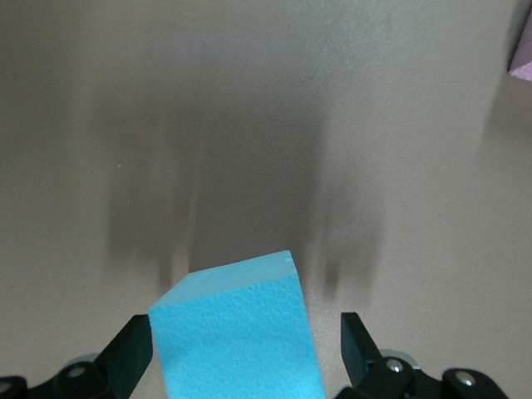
What is the depth of the blue block at x=231, y=328 relative to the pink block at x=518, y=71, as seen from the camera: farther or closer?
=> Closer
Given that the blue block at x=231, y=328 won't move, must the pink block at x=518, y=71 go left or right to reach it?
=> Left
Relative to the photo, should the pink block at x=518, y=71 be pushed down or up so it arrives at the blue block at x=231, y=328?
=> Down
